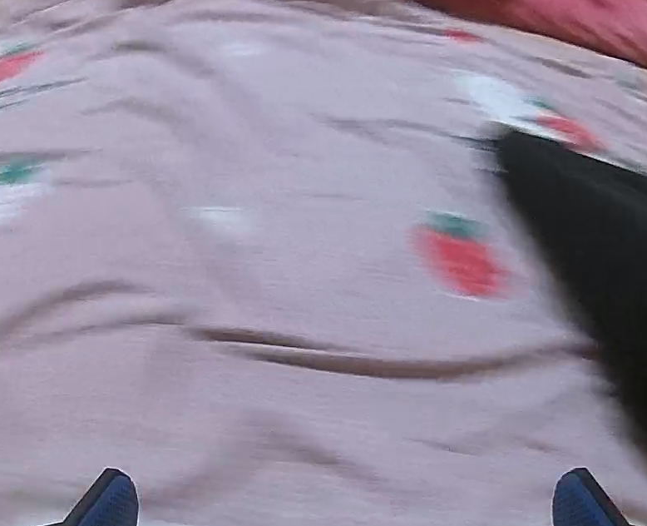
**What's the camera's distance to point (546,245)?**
about 0.311 metres

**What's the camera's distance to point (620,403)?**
about 0.230 metres

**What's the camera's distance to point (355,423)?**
about 0.208 metres

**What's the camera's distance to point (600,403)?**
about 0.232 metres

